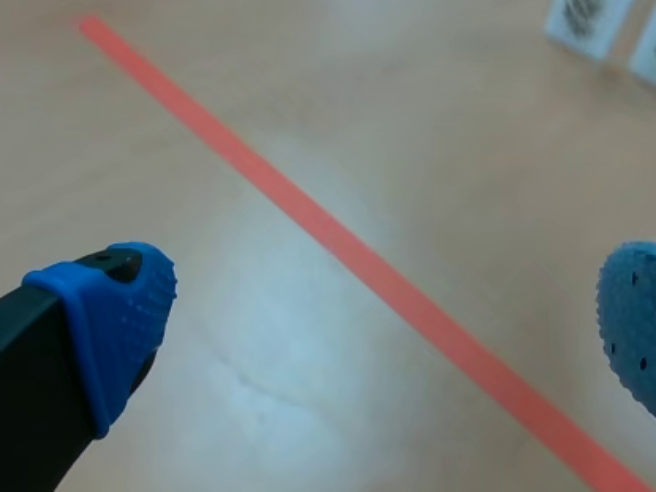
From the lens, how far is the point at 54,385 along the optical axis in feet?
0.295

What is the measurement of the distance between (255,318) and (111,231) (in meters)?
0.100

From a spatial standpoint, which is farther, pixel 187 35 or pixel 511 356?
pixel 187 35

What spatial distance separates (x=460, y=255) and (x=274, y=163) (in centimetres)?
12.8

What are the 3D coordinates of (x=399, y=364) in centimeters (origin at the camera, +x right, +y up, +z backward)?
(3.5, -5.8, -30.6)

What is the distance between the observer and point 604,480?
275mm

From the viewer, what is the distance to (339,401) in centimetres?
29.3

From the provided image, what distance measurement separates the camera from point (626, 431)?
29.0cm

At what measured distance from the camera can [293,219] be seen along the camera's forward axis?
362 mm

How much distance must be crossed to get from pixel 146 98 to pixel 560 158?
0.281 m

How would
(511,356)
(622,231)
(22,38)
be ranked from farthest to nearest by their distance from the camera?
(22,38), (622,231), (511,356)

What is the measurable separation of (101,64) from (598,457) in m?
0.398

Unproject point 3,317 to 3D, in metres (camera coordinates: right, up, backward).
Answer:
(-0.044, -0.010, -0.085)

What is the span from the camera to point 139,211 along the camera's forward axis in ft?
1.176

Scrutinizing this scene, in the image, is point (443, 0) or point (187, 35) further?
point (443, 0)

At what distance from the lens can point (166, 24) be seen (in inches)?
18.81

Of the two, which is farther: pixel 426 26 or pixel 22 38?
pixel 426 26

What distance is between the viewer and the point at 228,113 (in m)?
0.417

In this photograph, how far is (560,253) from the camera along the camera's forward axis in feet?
1.172

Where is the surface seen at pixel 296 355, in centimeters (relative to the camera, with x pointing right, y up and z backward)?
(-1.5, -5.3, -30.6)

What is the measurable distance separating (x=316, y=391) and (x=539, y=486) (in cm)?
10.8

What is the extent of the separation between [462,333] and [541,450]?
67 mm

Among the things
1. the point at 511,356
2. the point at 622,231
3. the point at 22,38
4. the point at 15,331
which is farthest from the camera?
the point at 22,38
